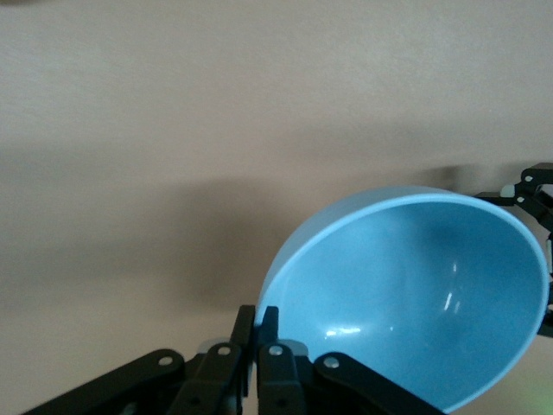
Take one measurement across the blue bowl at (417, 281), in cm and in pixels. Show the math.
Real span ≈ 12.7 cm
Opposite edges: (289, 238), (535, 333)
Span in pixels = √((535 - 289)² + (333 - 238)²) = 264 px
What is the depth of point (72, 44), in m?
0.255
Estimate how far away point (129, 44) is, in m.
0.260
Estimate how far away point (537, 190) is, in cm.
28.5
